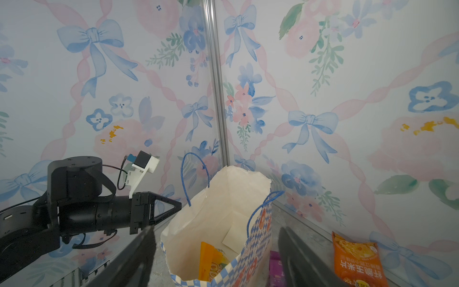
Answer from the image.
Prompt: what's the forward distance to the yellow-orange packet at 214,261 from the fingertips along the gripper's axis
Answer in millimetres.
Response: 195 millimetres.

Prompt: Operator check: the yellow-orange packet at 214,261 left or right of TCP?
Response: Left.

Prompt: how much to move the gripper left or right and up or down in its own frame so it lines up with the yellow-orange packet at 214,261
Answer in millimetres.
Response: 16 millimetres to the left, then 374 millimetres down.

